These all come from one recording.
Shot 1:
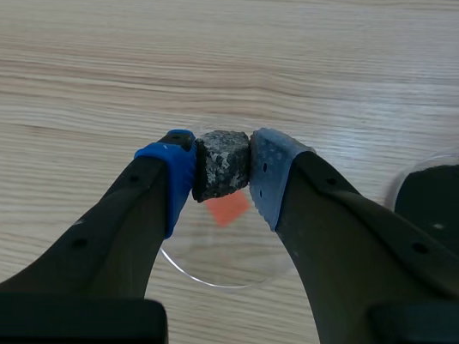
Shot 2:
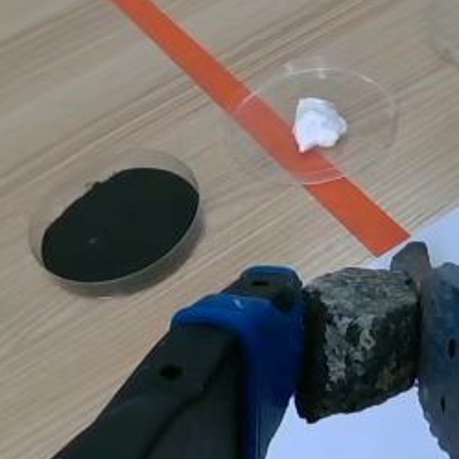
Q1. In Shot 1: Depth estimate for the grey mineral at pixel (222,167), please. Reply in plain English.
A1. Relative to the camera, the grey mineral at pixel (222,167) sits at a depth of 13.8cm.

